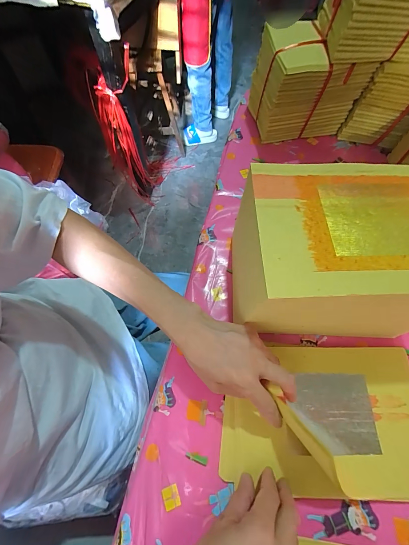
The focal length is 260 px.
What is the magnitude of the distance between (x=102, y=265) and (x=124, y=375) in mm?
251

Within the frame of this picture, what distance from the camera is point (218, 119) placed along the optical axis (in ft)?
5.31

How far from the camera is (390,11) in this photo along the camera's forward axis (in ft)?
1.16

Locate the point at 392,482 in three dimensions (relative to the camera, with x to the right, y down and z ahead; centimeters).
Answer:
(21.0, 23.5, 29.4)

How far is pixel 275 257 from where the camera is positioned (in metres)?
0.25

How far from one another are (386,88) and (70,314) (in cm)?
67.4

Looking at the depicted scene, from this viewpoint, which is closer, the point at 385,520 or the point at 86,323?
the point at 385,520

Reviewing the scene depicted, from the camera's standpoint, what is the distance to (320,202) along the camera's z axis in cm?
27.7

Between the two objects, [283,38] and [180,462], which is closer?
[180,462]

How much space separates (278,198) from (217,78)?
1.53 meters

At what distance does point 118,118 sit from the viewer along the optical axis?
39.19 inches

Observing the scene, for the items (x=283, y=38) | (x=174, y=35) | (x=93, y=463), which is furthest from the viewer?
(x=174, y=35)

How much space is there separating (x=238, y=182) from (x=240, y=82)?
64.20 inches

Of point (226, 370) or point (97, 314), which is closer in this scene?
point (226, 370)

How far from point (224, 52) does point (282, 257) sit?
151.4cm

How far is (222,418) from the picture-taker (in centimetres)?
33.0

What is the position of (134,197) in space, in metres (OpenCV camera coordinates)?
(-0.362, -0.389, 1.358)

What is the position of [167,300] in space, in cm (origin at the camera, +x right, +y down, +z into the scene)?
(-4.2, 3.2, 30.0)

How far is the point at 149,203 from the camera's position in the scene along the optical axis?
1.36m

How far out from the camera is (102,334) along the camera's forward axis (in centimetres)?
50.2

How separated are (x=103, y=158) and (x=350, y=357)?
5.269ft

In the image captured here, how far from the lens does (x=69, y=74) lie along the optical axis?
1.26 metres

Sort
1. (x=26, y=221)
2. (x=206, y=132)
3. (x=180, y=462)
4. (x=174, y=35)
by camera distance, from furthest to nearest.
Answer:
(x=206, y=132)
(x=174, y=35)
(x=180, y=462)
(x=26, y=221)
